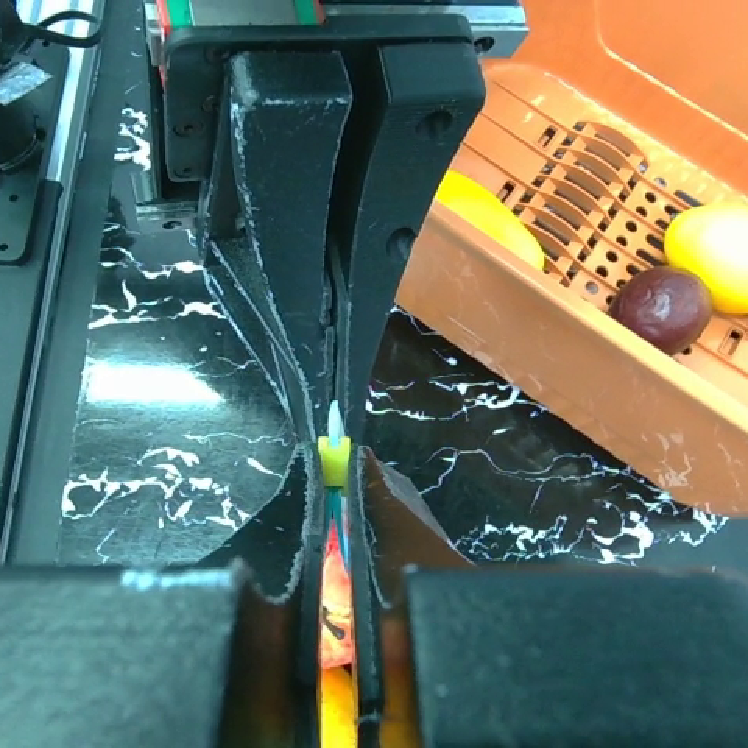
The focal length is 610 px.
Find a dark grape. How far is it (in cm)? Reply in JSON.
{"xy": [663, 307], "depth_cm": 37.9}
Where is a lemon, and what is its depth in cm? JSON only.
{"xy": [731, 256], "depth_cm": 39.0}
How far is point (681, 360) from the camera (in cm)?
42.6
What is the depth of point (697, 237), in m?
0.400
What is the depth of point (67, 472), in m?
0.400
